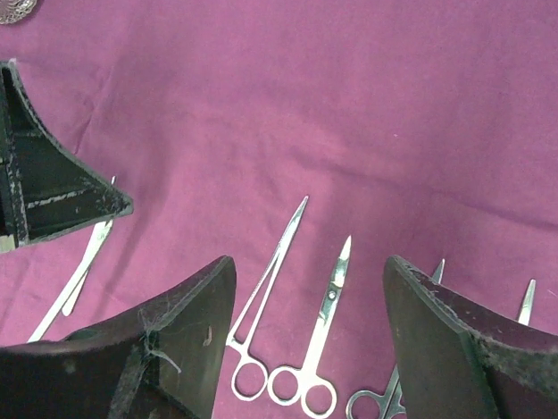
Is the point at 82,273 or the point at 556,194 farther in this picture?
the point at 82,273

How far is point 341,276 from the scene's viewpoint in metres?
0.292

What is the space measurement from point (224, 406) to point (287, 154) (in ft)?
0.670

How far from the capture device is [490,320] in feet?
0.264

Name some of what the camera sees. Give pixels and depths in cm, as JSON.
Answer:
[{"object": "slim steel instrument", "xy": [80, 274], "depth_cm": 34.7}]

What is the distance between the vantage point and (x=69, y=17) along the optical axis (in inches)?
15.64

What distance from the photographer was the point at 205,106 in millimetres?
345

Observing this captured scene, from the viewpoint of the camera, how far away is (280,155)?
0.320 meters

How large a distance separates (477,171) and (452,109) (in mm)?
53

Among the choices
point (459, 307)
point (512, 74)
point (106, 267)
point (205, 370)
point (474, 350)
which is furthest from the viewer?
point (106, 267)

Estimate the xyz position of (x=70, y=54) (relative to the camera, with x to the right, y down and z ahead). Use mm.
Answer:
(-200, -149, 389)

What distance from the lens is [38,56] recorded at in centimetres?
39.8

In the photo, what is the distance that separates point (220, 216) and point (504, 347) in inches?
10.99

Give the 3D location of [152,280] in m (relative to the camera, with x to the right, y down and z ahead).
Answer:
(-0.105, 0.060, 0.330)

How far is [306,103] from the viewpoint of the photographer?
1.057ft

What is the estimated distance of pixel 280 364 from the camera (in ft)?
0.960

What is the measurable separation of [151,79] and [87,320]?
0.218 metres

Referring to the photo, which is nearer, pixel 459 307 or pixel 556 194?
pixel 459 307
